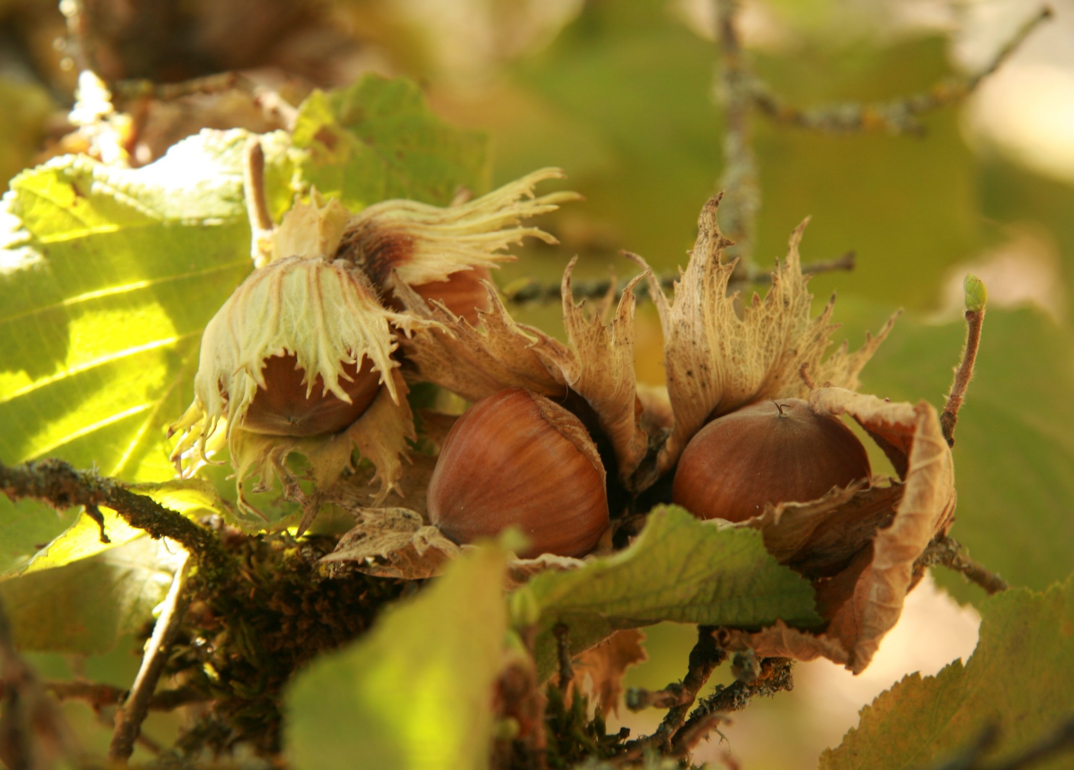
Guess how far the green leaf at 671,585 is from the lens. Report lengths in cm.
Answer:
11.3 centimetres
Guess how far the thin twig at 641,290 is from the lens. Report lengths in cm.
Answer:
16.8 centimetres
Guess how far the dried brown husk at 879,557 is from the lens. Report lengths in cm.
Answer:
11.0 centimetres
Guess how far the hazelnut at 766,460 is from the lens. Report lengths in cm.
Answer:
11.9 centimetres
